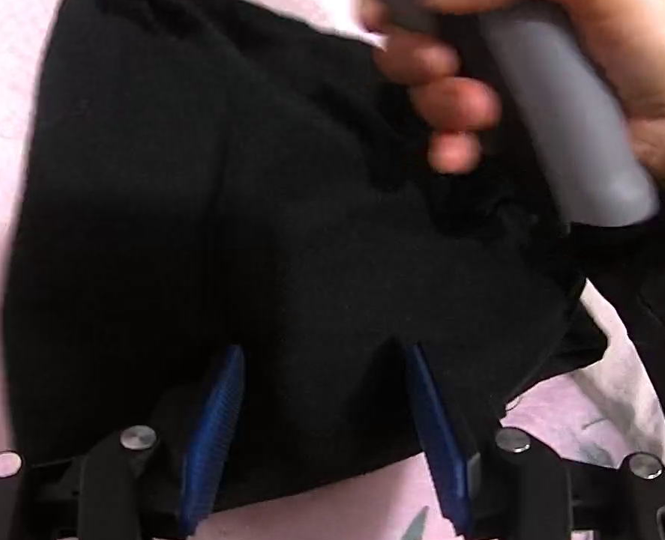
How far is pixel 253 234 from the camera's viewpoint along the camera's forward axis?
0.146 meters

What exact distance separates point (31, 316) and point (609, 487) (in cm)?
14.2

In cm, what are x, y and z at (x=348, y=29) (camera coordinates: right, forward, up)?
(1.1, 26.2, 15.1)

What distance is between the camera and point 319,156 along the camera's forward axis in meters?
0.170

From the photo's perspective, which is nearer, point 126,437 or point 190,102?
point 126,437

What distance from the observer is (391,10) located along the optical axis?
114 mm

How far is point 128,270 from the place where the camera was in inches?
4.91

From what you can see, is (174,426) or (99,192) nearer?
(174,426)

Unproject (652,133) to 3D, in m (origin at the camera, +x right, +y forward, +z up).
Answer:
(0.085, 0.096, 0.034)

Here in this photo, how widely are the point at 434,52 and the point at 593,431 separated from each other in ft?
0.645

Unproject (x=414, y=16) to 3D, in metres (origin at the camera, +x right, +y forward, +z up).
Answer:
(0.023, 0.111, 0.069)

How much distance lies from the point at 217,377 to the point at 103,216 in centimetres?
6.4

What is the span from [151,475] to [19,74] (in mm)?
167

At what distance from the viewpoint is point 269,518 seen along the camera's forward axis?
122 millimetres

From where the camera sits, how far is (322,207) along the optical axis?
161 mm

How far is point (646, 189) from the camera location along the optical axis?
0.099 meters

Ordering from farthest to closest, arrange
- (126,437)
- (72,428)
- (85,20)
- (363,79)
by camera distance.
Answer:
1. (363,79)
2. (85,20)
3. (72,428)
4. (126,437)

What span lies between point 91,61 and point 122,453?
14.9cm

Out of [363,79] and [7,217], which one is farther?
[363,79]

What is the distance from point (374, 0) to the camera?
0.116m

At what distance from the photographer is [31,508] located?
0.197 feet

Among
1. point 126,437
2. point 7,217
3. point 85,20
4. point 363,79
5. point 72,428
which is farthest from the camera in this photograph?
point 363,79

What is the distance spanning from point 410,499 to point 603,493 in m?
0.090
